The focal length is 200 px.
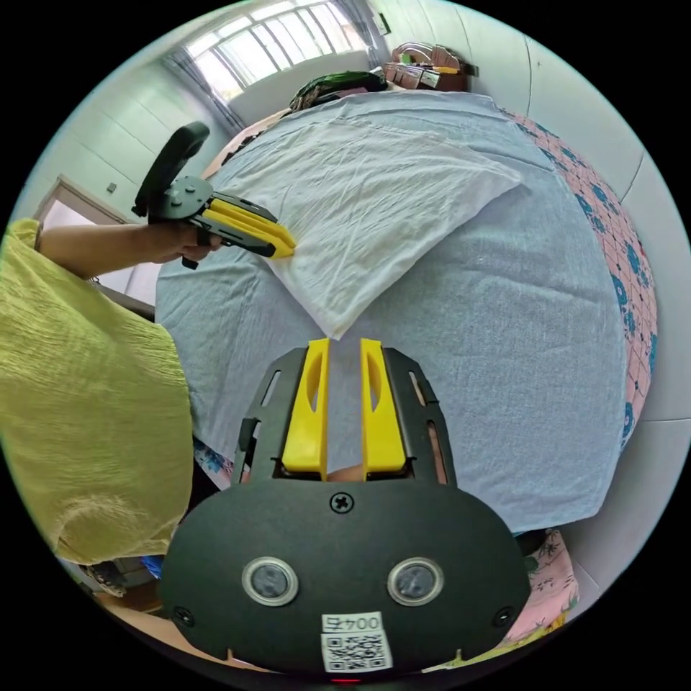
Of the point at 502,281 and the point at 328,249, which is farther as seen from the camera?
the point at 328,249

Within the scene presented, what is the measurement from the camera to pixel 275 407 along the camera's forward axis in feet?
0.254

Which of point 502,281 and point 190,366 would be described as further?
point 190,366

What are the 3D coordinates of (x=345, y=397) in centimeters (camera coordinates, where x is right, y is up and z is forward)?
(-0.2, -5.3, 22.7)

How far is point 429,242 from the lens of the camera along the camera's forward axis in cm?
21.4

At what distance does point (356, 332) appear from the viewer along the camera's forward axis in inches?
9.29

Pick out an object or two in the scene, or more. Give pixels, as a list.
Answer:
- window (273,37)
- pink floral sheet (633,273)

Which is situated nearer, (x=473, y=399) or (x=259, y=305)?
(x=473, y=399)

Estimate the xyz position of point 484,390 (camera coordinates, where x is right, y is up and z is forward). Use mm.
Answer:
(146, -41, 183)

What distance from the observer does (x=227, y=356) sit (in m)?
0.295

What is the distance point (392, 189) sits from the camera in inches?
9.65

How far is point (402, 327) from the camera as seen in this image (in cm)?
22.1

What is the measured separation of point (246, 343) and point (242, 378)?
0.053m

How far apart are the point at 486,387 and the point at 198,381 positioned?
444mm

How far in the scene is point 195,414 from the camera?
30.0 centimetres

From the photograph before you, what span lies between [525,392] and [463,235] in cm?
20.7

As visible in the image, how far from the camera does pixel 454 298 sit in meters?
0.208

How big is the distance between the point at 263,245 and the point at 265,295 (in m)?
0.087
